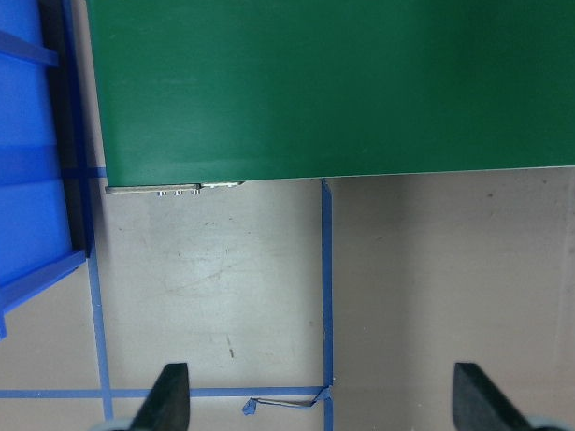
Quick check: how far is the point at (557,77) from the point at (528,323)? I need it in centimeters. 24.6 cm
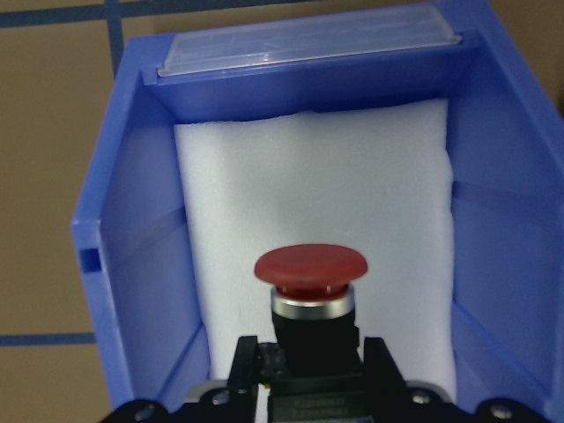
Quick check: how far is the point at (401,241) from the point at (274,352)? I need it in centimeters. 14.7 cm
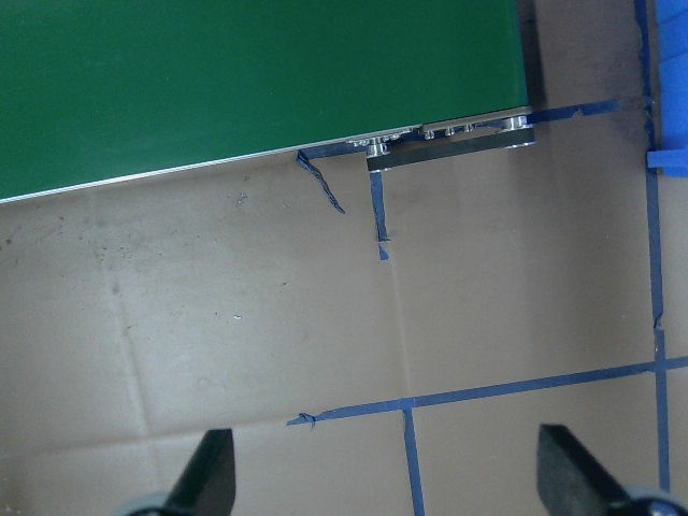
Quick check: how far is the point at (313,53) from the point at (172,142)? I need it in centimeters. 11.8 cm
